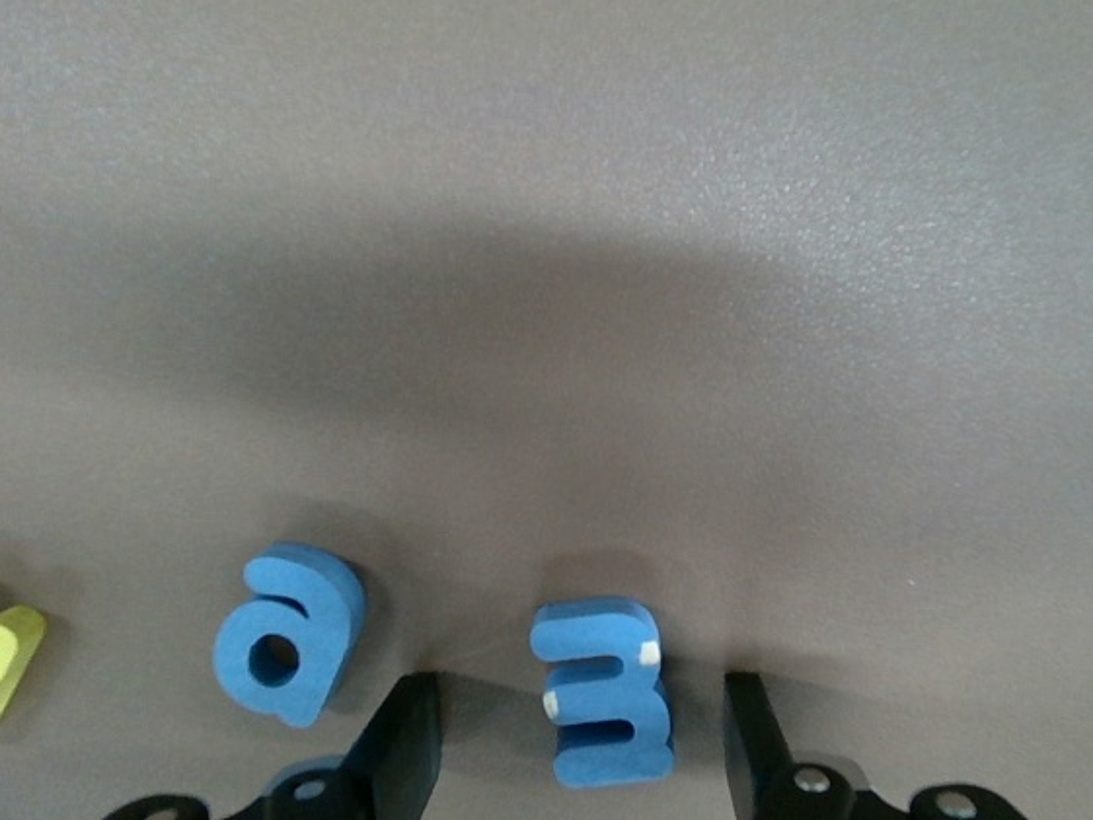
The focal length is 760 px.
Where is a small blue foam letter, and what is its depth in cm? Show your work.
Position in the image: (604, 702)
Endpoints: (589, 601), (615, 784)
Apparent size = sqrt((615 - 589)^2 + (784 - 601)^2) = 185 px
True size: about 3.7 cm
Depth = focal length * true size / apparent size = 760 * 3.7 / 185 = 15.2 cm
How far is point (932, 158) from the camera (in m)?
0.127
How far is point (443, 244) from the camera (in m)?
0.132
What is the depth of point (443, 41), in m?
0.125
